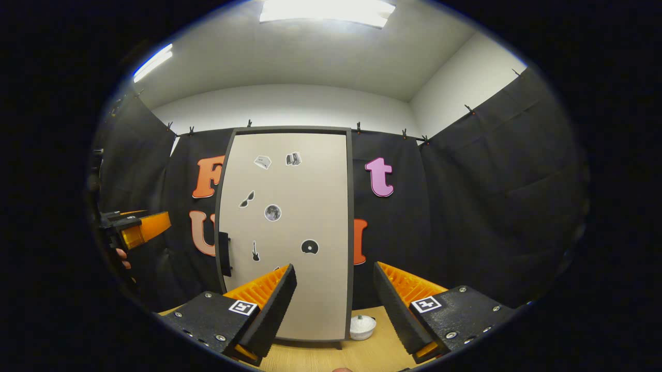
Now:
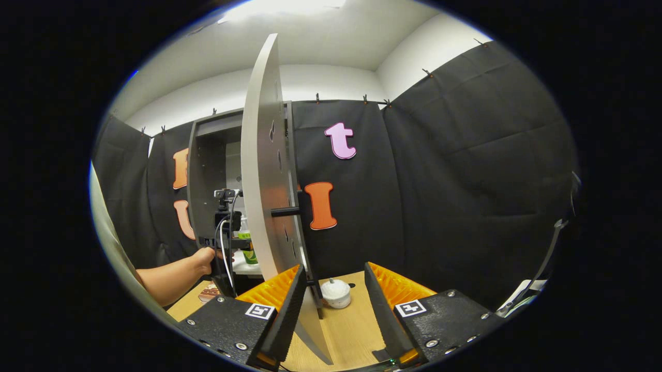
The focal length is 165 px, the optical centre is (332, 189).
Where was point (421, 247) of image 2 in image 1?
hidden
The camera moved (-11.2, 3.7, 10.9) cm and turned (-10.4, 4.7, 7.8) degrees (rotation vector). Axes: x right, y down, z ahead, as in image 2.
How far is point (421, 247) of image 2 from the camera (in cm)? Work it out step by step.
In image 1: hidden, so can't triangulate
Estimated depth ≈ 91.2 cm
